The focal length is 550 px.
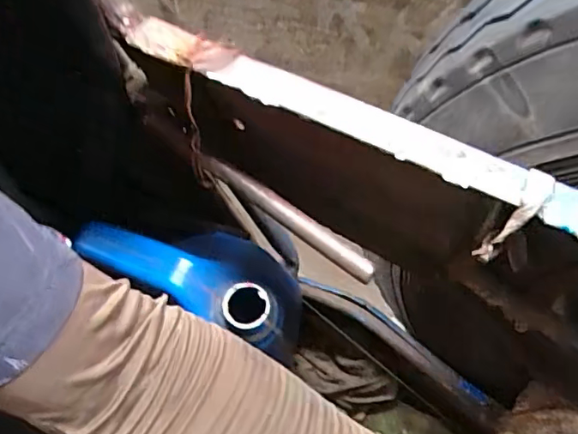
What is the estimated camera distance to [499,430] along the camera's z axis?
51.6 centimetres

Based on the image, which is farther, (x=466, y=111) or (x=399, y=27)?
(x=399, y=27)

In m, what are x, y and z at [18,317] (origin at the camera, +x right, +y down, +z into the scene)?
(-0.113, 0.042, 0.231)

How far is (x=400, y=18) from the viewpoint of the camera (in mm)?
963

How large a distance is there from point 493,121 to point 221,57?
16.5 cm

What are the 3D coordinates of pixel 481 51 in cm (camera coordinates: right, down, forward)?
(11.1, -9.6, 31.8)

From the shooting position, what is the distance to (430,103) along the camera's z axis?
0.364m

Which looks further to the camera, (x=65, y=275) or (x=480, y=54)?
(x=480, y=54)

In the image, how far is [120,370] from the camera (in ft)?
0.871

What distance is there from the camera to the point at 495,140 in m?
0.327

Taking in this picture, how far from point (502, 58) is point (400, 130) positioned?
68 mm

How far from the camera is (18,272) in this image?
0.237 meters

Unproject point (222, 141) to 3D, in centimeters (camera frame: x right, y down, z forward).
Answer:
(-5.2, -5.9, 43.1)

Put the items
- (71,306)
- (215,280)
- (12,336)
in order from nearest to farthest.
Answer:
(12,336), (71,306), (215,280)

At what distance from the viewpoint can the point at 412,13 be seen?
0.941 meters

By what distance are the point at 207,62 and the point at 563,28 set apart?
0.193 m

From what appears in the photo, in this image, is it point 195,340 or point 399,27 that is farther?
point 399,27

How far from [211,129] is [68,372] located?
228mm

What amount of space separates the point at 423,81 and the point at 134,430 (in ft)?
0.920

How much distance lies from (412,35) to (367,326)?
0.599 meters

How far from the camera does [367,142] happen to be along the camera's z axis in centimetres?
31.2

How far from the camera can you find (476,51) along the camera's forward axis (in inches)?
12.72

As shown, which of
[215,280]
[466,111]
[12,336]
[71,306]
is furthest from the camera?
[215,280]
